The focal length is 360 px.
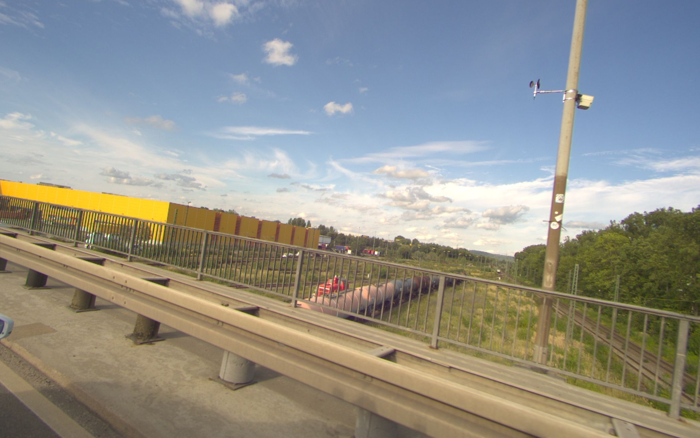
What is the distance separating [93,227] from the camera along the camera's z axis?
940 centimetres

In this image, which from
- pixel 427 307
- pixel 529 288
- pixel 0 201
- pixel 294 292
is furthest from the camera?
pixel 427 307

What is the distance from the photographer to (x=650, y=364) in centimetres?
4784

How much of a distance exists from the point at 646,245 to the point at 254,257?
99516 mm

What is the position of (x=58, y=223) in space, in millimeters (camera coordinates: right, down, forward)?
(-8260, -142, 10137)

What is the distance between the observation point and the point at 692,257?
6486 centimetres

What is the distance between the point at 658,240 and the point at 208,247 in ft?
325

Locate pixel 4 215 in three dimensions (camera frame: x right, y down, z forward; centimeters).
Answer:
(-1127, -40, 1168)

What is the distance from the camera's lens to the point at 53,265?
429cm

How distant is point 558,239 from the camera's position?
4.49 m

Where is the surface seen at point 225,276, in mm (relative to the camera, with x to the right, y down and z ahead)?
(-2438, 886, 6944)

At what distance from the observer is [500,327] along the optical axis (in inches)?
2069

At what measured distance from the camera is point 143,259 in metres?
8.25

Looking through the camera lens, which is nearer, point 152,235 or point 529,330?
point 152,235

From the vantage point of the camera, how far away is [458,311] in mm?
61690

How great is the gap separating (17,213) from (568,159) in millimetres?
14927

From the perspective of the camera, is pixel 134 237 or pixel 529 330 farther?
pixel 529 330

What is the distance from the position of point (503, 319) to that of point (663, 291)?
43549 millimetres

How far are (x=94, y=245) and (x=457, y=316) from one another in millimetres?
56977

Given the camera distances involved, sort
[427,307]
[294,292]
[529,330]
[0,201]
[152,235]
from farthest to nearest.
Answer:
1. [427,307]
2. [294,292]
3. [529,330]
4. [0,201]
5. [152,235]

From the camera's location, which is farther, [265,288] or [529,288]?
[265,288]

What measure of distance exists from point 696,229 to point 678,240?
7.66m

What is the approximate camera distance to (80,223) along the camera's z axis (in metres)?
9.71
